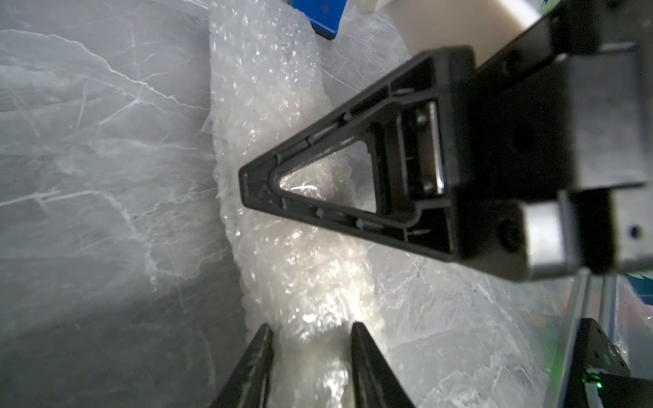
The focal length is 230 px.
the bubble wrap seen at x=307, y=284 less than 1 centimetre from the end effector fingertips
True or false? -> false
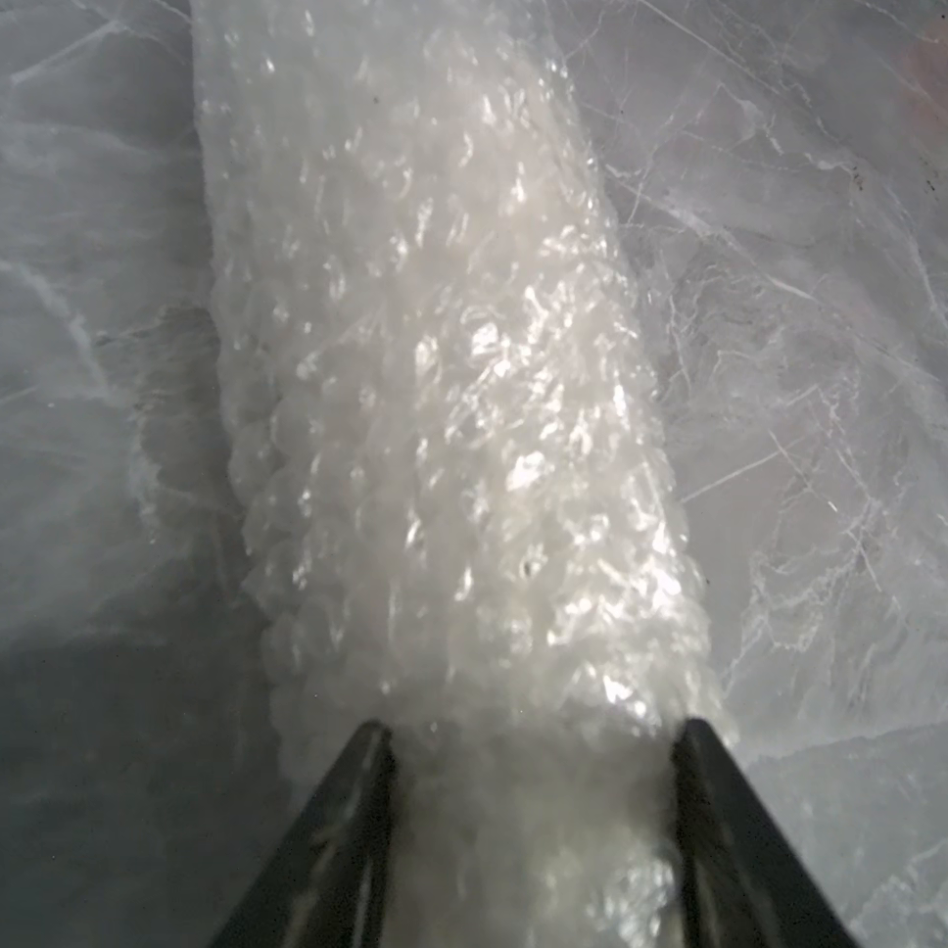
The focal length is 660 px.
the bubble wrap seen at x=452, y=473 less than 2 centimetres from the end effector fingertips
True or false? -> false
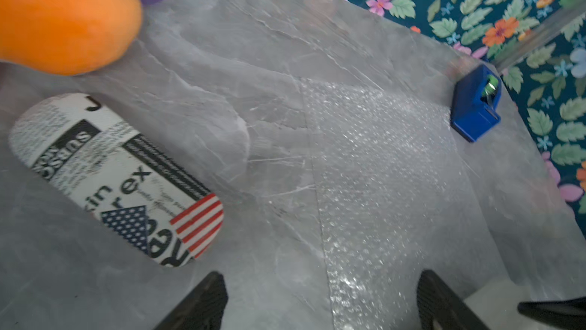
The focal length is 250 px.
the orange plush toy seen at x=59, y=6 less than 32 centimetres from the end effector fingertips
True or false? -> true
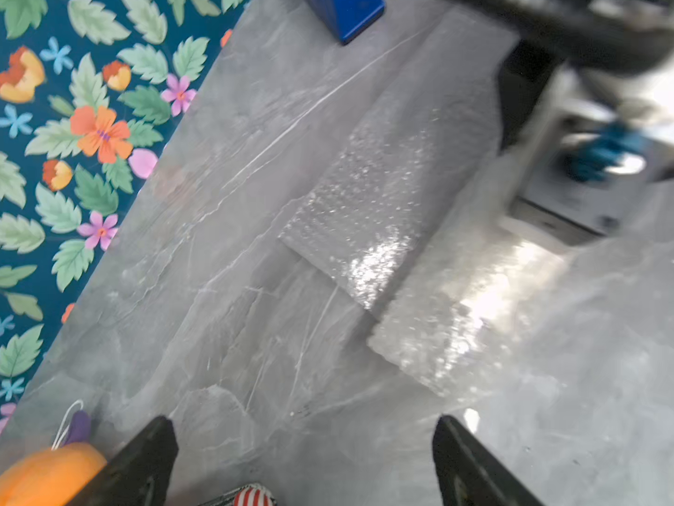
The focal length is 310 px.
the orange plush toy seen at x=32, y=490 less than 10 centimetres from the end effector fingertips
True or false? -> false
